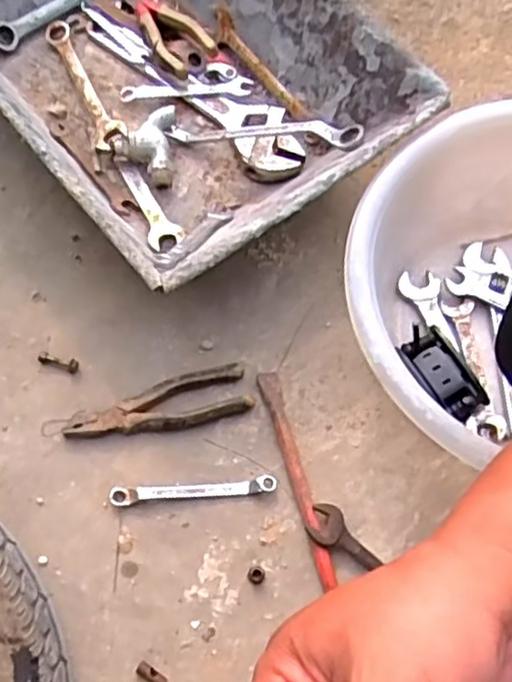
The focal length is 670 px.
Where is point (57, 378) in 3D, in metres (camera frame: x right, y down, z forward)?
(-0.182, 0.035, 0.602)

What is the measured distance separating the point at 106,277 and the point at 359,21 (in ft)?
1.064

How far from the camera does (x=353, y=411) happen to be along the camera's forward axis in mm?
615

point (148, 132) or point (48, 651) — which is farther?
point (148, 132)

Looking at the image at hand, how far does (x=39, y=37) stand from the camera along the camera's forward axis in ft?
2.484

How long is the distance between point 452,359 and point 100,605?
0.370 metres

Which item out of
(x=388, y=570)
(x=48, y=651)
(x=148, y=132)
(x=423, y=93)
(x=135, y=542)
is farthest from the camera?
(x=148, y=132)

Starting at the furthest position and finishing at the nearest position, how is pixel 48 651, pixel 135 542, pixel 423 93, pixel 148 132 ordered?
pixel 148 132 > pixel 423 93 > pixel 135 542 > pixel 48 651

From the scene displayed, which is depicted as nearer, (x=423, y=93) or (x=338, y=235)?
(x=423, y=93)

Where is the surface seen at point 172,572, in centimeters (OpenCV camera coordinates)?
(-7.0, 19.5, 54.1)

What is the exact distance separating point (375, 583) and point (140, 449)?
14.69 inches

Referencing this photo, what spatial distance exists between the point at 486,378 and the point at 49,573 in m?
0.422

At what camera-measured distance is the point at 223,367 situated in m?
0.621

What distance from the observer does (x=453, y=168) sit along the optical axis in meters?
0.641

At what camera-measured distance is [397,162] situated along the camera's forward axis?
1.945 ft

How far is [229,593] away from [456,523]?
33.1cm

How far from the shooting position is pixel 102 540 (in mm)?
544

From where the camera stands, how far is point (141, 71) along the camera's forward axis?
0.734 meters

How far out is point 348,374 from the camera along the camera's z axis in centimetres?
62.8

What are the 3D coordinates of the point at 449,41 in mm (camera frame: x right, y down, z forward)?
(212, -327, 802)

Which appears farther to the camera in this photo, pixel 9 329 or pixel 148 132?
pixel 148 132

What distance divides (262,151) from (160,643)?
0.468m

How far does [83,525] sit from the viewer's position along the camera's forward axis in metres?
0.547
